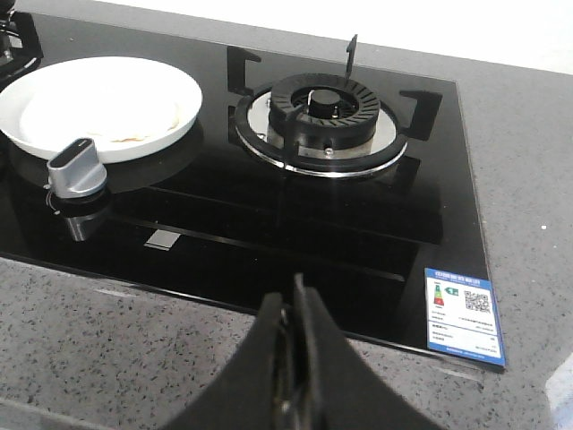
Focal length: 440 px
What gripper opening do I need for the blue label? Answer: 0.048 m
i need the depth for the blue label Answer: 0.289 m
